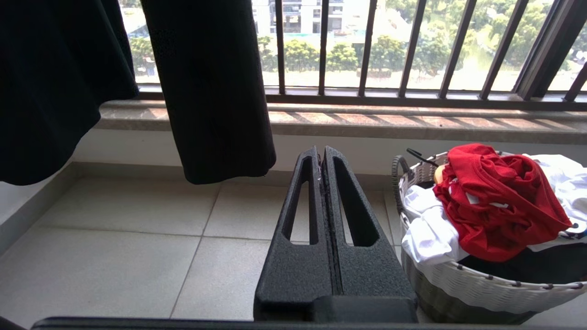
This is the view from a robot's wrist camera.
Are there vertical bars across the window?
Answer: Yes, dark vertical bars run across the window.
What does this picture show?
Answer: A black gripper points over a tiled floor towards a barred window with dark curtains, with a woven basket of red and white laundry on the right.
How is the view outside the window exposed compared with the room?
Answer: The view outside is very bright and partly washed out, while the room is dimmer.
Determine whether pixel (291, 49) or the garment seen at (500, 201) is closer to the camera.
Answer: garment seen at (500, 201)
